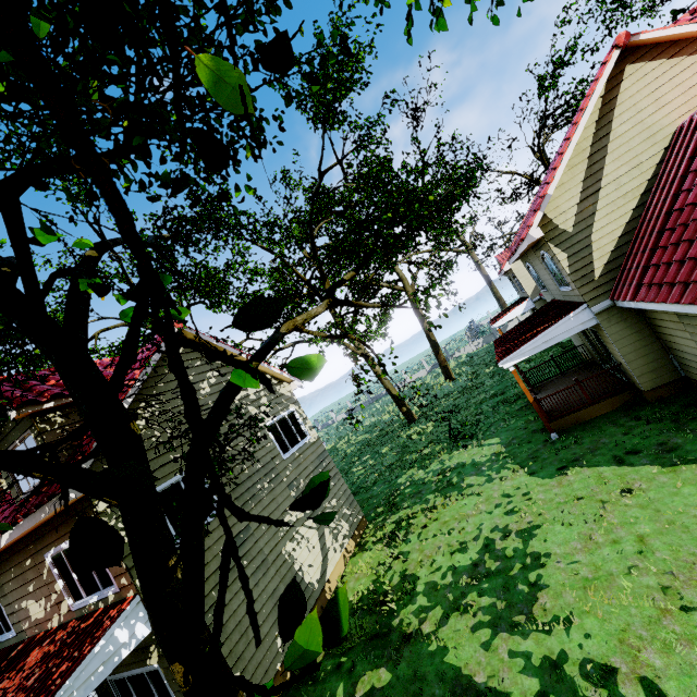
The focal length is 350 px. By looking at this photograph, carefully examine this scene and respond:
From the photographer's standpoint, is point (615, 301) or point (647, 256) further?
point (615, 301)

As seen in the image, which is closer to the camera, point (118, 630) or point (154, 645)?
point (118, 630)

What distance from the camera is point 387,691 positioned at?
655 cm

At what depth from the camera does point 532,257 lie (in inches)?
588

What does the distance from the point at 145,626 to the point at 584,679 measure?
7467mm

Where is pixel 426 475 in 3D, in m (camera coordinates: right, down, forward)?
(3.39, 5.52, 15.16)

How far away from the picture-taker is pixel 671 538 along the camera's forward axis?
625 centimetres

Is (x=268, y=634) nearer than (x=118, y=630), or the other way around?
(x=118, y=630)

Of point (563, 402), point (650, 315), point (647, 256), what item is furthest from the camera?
point (563, 402)

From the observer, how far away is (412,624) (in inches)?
304

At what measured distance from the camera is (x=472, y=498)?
37.0ft

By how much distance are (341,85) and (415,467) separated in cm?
1771

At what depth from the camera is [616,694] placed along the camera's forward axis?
15.2 ft

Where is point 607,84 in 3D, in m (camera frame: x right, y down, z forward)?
(7.40, -7.55, 9.97)

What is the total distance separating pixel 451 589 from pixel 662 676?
162 inches

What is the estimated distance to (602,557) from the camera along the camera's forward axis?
666cm

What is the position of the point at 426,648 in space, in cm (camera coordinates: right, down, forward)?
(155, 598, 695)

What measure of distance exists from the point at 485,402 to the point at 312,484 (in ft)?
68.7

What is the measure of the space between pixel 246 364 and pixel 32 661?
35.1 feet

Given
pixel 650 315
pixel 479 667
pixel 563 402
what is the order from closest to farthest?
1. pixel 479 667
2. pixel 650 315
3. pixel 563 402

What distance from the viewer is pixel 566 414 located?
40.0 ft

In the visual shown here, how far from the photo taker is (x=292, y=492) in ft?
37.5

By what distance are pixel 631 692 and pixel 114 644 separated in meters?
8.04
